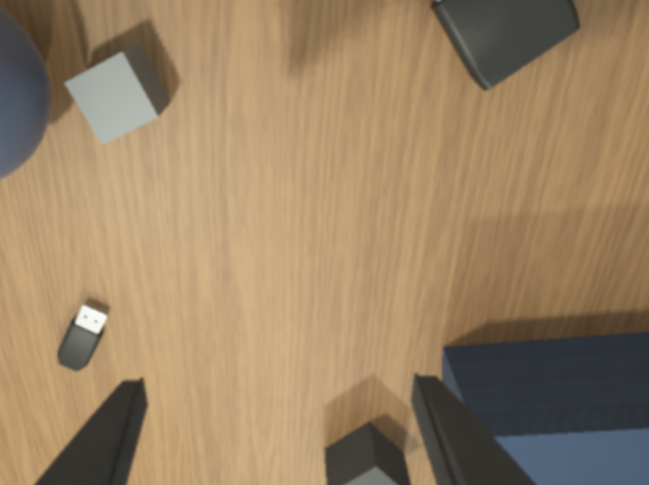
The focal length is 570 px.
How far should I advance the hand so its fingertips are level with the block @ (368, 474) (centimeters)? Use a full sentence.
Ignoring sideways offset, the block @ (368, 474) is ahead of the fingertips along the gripper's axis by 9.8 centimetres.
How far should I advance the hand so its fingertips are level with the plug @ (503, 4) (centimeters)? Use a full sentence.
Ignoring sideways offset, the plug @ (503, 4) is ahead of the fingertips along the gripper's axis by 12.0 centimetres.
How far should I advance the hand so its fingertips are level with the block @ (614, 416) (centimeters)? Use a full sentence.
Ignoring sideways offset, the block @ (614, 416) is ahead of the fingertips along the gripper's axis by 7.4 centimetres.
